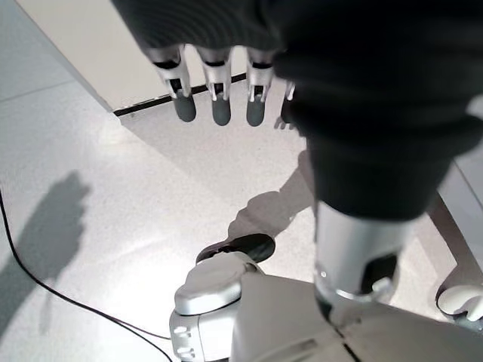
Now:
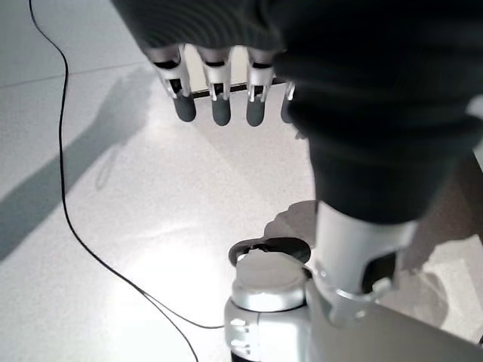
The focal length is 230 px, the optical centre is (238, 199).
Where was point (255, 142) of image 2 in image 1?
[206, 147]
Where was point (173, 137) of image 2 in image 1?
[121, 153]
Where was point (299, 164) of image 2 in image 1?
[252, 162]
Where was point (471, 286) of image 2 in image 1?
[419, 249]
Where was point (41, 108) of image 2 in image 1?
out of view
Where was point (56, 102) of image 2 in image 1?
out of view
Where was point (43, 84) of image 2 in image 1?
out of view
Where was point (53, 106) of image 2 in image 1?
out of view
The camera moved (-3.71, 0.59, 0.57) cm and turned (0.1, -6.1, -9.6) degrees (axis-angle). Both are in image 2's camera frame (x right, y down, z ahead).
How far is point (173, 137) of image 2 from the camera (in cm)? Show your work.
Match in image 1: (121, 153)
Lens distortion: small
Without the rotation = (121, 153) rotated by (-0.1, 6.1, 9.6) degrees = (159, 139)
Shift in x = 159 - 173 = -14 px
Pixels from centre = 159 - 238 = -79 px
Depth = (focal length × move right - pixels from centre × move ahead) / shift = (230 × (-3.71) - (-79) × 0.57) / (-14) = (-853.3 - (-45.03)) / (-14) = -808.27 / (-14) = 57.7 cm
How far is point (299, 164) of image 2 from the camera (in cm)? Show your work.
Match in image 1: (252, 162)
Lens distortion: small
Without the rotation = (252, 162) rotated by (-0.1, 6.1, 9.6) degrees = (283, 167)
Shift in x = 283 - 299 = -16 px
Pixels from centre = 283 - 238 = 45 px
Depth = (focal length × move right - pixels from centre × move ahead) / shift = (230 × (-3.71) - 45 × 0.57) / (-16) = (-853.3 - 25.65) / (-16) = -878.95 / (-16) = 54.9 cm
